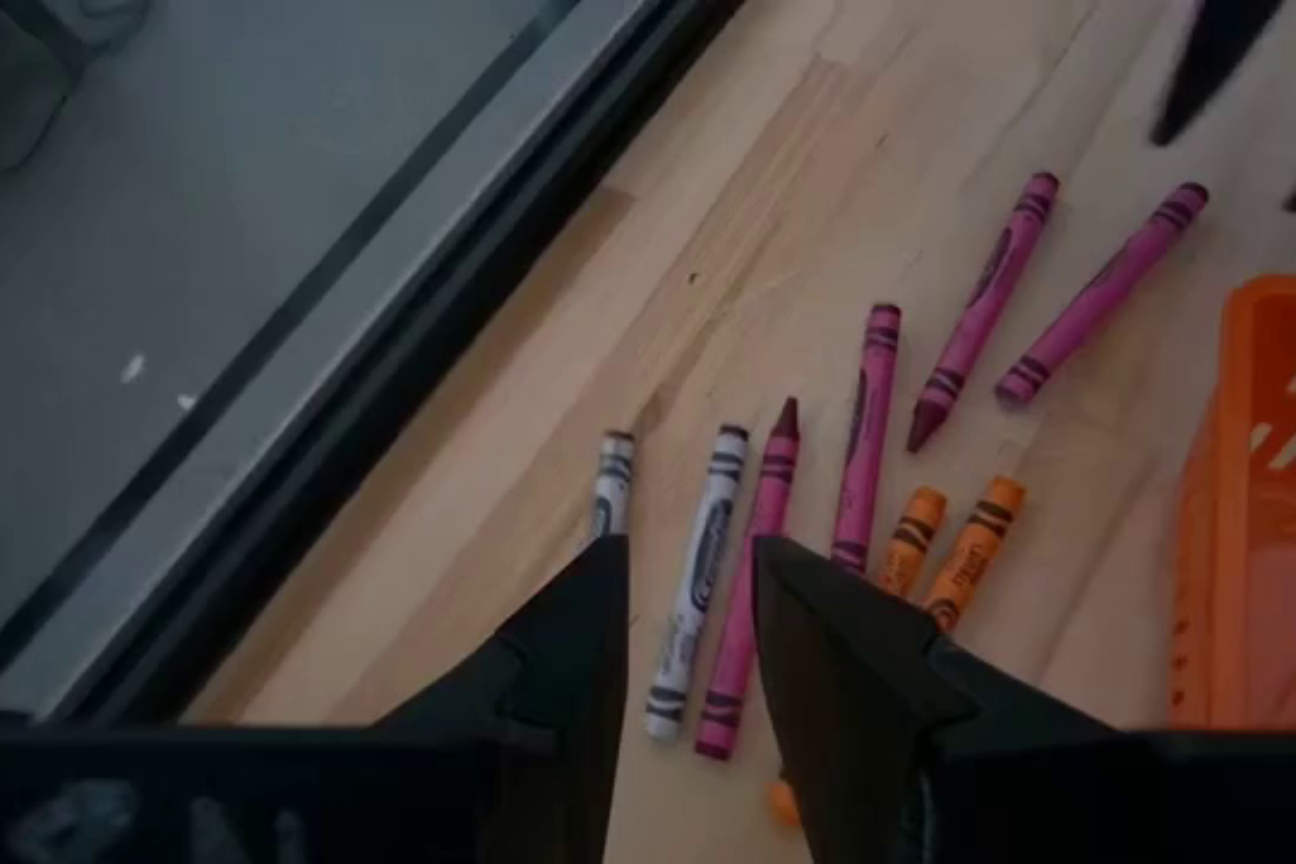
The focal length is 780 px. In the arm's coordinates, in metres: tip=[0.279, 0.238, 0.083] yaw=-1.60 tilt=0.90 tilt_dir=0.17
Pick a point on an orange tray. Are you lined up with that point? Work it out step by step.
Orange tray: at (1287, 514)
Going straight down, the gripper lands at: (768, 698)
Gap right in the image ~ 0.117 m
Gap up in the image ~ 0.031 m
Image right, in the arm's axes = (cos(yaw), sin(yaw)) = (cos(-1.60), sin(-1.60)) = (-0.029, -1.000)
Image up, in the arm's axes = (-sin(yaw), cos(yaw)) = (1.000, -0.029)
Move = gap right * image right + gap up * image up = 0.117 * (-0.029, -1.000) + 0.031 * (1.000, -0.029) = (0.028, -0.118) m
New position = tip + move = (0.279, 0.238) + (0.028, -0.118) = (0.307, 0.120) m
Length of the move = sqrt(0.028**2 + (-0.118)**2) = 0.121 m
Lined up (within 0.02 m)? 0.121 >= 0.02, so no
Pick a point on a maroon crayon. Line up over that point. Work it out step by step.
Maroon crayon: at (1148, 243)
Going straight down, the gripper lands at: (768, 698)
Gap right in the image ~ 0.110 m
Gap up in the image ~ 0.106 m
Image right, in the arm's axes = (cos(yaw), sin(yaw)) = (cos(-1.60), sin(-1.60)) = (-0.029, -1.000)
Image up, in the arm's axes = (-sin(yaw), cos(yaw)) = (1.000, -0.029)
Move = gap right * image right + gap up * image up = 0.110 * (-0.029, -1.000) + 0.106 * (1.000, -0.029) = (0.103, -0.113) m
New position = tip + move = (0.279, 0.238) + (0.103, -0.113) = (0.382, 0.125) m
Length of the move = sqrt(0.103**2 + (-0.113)**2) = 0.153 m
Lined up before the move (within 0.02 m)? 0.153 >= 0.02, so no
